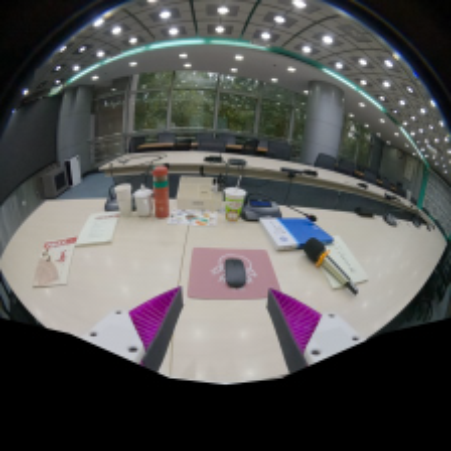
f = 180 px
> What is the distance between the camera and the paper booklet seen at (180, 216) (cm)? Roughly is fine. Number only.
77
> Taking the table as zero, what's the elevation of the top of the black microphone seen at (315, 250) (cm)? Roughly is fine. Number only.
7
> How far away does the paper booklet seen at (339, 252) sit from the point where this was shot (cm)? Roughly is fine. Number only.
62
